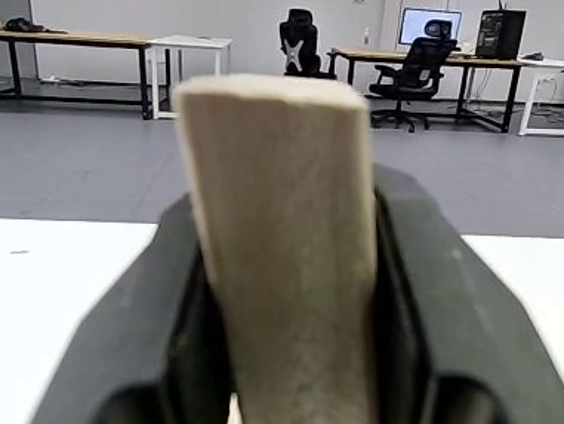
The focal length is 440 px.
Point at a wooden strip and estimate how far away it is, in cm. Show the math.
Position in the image: (276, 144)
Opposite edges: (213, 293), (373, 283)
Span in pixels = sqrt((373 - 213)^2 + (293 - 283)^2) = 160 px
Real span: about 2.3 cm
Distance from the camera = focal length * real span / span in pixels = 440 * 2.3 / 160 = 6.3 cm
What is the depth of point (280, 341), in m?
0.066
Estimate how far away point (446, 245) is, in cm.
6.4
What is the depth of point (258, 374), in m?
0.068
